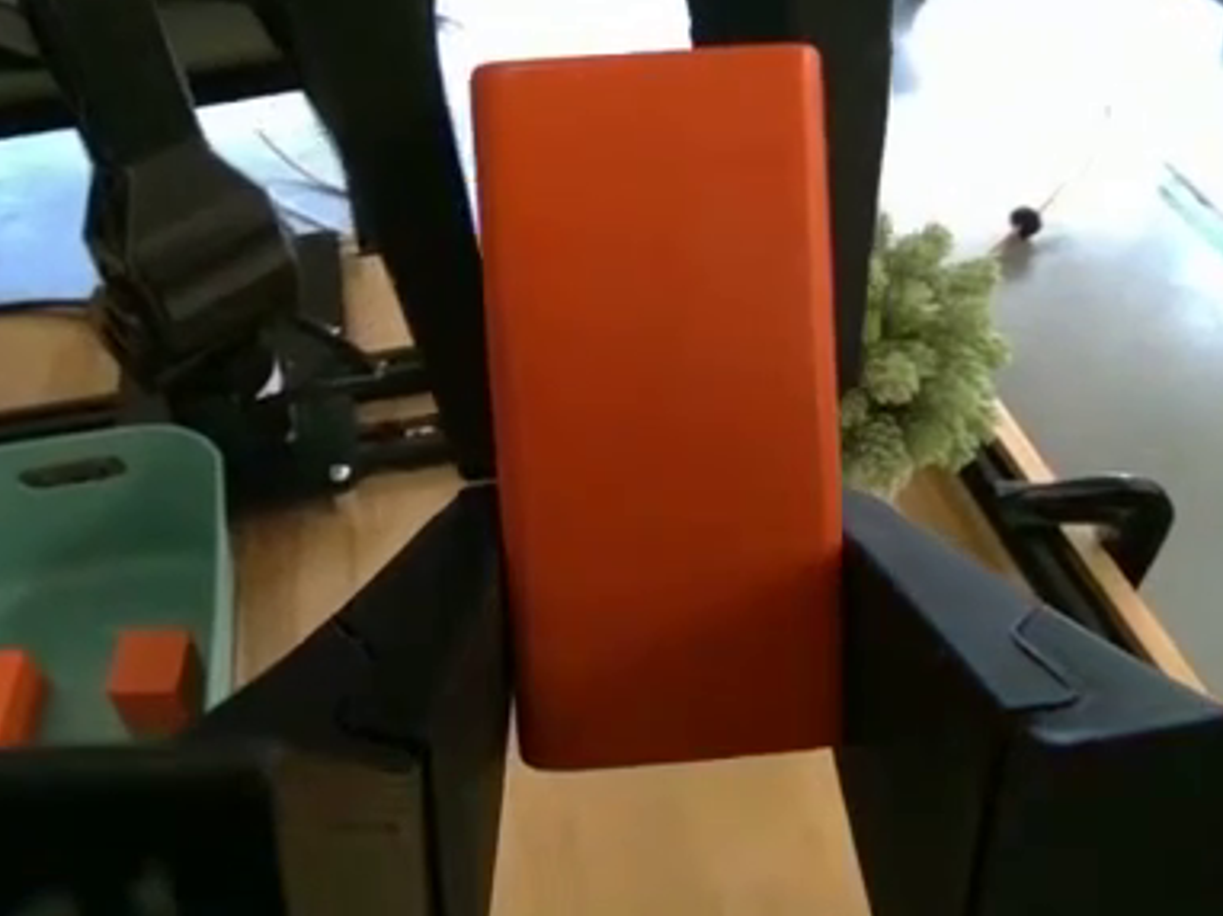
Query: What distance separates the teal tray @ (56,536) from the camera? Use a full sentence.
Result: The estimated depth of the teal tray @ (56,536) from the camera is 48 centimeters.
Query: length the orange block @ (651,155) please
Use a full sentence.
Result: The length of the orange block @ (651,155) is about 6 centimeters.
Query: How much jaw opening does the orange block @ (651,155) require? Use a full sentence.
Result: The breadth of the orange block @ (651,155) is about 3 centimeters.
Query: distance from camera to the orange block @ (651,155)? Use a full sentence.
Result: The camera is separated from the orange block @ (651,155) by 9 centimeters.
